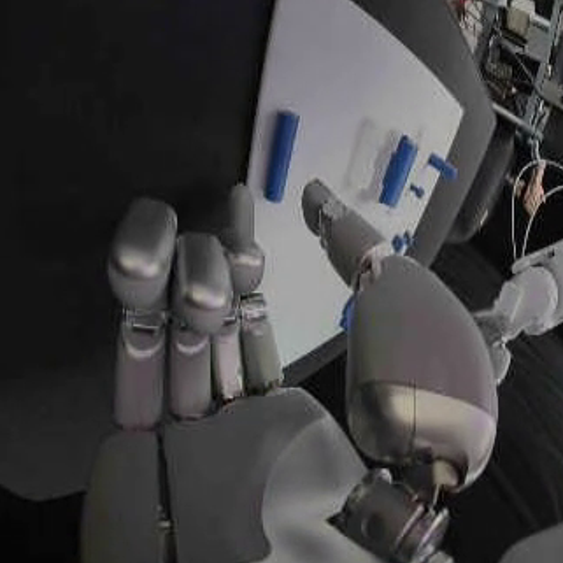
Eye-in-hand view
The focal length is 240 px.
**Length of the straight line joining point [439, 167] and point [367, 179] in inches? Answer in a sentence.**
The distance is about 5.5 in.

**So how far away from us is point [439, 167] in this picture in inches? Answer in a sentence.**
I'd estimate 10.5 in.

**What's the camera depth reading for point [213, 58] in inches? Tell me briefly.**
Looks like 4.0 in.

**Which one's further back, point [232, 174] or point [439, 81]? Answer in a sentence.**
Point [439, 81] is further.

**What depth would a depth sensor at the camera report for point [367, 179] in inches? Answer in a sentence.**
I'd estimate 9.0 in.

